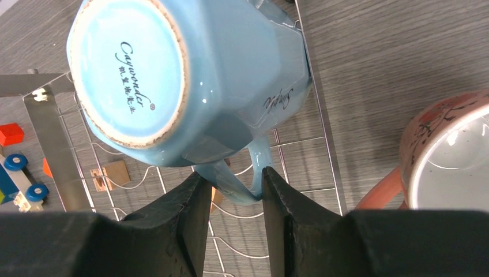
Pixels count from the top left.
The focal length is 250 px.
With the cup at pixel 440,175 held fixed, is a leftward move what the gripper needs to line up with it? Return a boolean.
false
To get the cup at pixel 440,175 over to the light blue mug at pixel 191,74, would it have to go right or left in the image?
left
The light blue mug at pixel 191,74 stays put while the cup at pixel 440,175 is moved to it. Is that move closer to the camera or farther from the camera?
closer
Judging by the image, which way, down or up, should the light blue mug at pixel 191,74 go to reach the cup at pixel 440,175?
down
